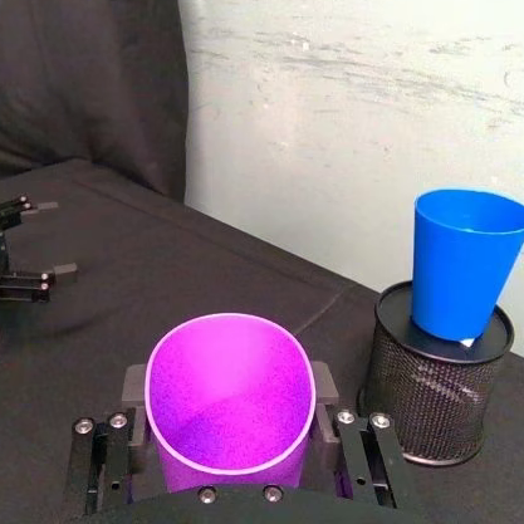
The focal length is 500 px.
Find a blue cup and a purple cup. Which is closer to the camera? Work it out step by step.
Blue cup: at (470, 231), depth ≈ 26.6 cm
Purple cup: at (230, 382), depth ≈ 17.3 cm
Compare the depths: 17.3 < 26.6
Closer: purple cup
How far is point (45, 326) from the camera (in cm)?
49.4
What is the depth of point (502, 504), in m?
0.309
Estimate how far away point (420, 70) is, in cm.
66.8
